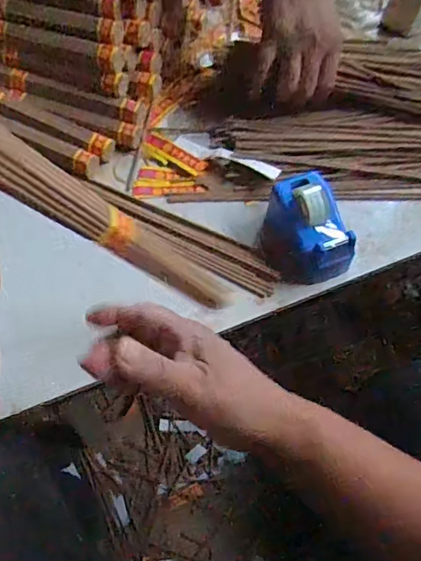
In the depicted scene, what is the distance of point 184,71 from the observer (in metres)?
0.668

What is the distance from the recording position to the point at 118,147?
60.1 centimetres

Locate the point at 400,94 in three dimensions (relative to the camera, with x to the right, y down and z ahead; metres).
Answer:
(0.210, -0.202, 0.625)

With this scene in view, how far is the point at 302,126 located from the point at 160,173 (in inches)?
6.68

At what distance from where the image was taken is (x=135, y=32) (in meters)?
0.608

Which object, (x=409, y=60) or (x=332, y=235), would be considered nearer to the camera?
(x=332, y=235)

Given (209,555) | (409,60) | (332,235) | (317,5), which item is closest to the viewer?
(332,235)

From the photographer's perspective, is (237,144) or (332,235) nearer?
(332,235)

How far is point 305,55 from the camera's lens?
1.904ft

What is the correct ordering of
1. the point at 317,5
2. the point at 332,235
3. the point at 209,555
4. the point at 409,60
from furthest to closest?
1. the point at 209,555
2. the point at 409,60
3. the point at 317,5
4. the point at 332,235

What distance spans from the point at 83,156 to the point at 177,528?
0.596 m

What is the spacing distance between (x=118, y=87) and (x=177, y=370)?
17.12 inches

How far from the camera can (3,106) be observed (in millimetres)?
600

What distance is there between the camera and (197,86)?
669 mm

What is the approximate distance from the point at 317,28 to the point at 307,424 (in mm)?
441

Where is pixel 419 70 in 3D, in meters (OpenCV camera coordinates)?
(0.233, -0.232, 0.636)

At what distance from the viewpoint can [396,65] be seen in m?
0.637

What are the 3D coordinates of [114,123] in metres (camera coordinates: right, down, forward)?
(-0.118, -0.178, 0.603)

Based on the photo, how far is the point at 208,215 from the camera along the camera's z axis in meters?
0.561

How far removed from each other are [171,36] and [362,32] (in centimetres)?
25.7

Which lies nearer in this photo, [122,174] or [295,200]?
[295,200]

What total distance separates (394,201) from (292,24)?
0.696 ft

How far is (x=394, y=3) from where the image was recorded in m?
0.695
